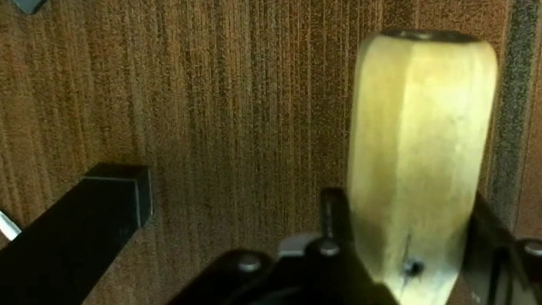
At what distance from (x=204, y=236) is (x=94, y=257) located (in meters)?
0.301

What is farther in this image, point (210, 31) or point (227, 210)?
point (227, 210)

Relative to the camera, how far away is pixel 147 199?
1103 millimetres

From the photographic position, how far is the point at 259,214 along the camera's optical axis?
3.645 feet

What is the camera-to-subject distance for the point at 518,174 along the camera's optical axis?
1.023 m

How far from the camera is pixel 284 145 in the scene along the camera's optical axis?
1054mm

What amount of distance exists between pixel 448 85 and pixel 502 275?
1.82 inches

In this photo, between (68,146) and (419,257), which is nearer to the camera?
(419,257)

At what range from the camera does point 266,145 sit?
3.471 ft

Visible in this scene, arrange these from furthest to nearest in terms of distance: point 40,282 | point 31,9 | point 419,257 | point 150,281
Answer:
1. point 150,281
2. point 31,9
3. point 40,282
4. point 419,257

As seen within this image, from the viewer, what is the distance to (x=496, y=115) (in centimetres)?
99.1

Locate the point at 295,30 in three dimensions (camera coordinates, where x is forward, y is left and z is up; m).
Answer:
(0.980, -0.046, 0.221)

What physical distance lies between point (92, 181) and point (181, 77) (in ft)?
0.850

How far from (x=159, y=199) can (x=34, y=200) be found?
27.1 cm

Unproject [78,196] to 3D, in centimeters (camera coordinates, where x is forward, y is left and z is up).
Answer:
(97.2, 34.1, -7.9)

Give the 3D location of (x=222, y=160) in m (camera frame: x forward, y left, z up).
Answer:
(1.079, 0.096, -0.016)

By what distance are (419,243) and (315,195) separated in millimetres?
947

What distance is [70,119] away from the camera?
1.088 m

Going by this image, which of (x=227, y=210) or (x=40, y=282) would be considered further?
(x=227, y=210)

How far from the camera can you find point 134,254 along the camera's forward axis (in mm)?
1179

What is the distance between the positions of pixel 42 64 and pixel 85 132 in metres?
0.149

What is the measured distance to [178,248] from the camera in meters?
1.162

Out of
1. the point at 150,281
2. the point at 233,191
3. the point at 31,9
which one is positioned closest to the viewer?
the point at 31,9
